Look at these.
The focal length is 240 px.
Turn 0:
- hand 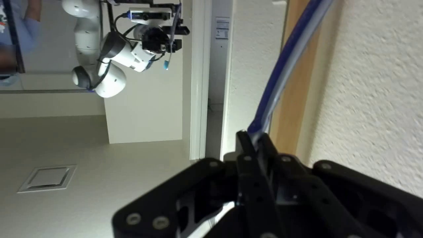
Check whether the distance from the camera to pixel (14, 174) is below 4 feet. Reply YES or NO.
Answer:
NO
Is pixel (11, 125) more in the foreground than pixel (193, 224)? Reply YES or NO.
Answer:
NO
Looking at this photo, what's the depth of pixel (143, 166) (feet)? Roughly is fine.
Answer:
Its depth is about 8 feet.
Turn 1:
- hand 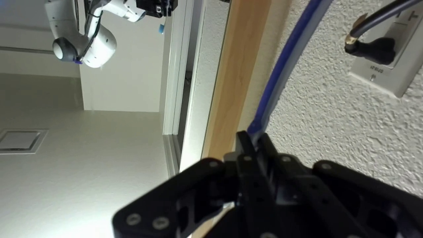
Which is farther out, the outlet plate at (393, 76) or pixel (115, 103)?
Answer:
Farther: pixel (115, 103)
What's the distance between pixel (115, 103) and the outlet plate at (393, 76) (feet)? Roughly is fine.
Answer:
Looks like 10 feet.
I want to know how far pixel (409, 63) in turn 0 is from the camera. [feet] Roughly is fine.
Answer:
Around 1 foot.
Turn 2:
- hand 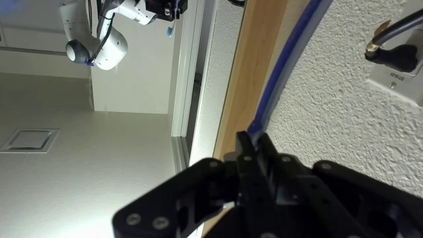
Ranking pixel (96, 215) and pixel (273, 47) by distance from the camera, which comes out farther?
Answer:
Pixel (96, 215) lies farther out.
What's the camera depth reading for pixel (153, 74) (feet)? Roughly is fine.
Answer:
Depth: 9 feet.
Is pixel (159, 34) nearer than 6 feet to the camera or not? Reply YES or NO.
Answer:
NO
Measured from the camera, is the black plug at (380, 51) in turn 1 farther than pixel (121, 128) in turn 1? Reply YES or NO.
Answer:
NO
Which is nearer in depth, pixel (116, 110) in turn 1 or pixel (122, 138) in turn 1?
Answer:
Pixel (122, 138) in turn 1 is nearer the lens.
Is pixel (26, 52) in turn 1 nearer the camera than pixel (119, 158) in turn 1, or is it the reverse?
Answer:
Pixel (119, 158) in turn 1 is in front.
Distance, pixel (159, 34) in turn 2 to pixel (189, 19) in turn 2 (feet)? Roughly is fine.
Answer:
~3 feet
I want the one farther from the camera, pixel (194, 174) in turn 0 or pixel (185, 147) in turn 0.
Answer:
Probably pixel (185, 147) in turn 0.
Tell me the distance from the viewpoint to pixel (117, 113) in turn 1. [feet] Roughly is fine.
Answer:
Its depth is about 9 feet.
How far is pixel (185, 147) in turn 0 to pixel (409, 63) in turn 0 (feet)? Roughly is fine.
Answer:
Just about 8 feet.
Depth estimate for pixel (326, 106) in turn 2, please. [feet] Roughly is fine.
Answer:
I'd say 1 foot.
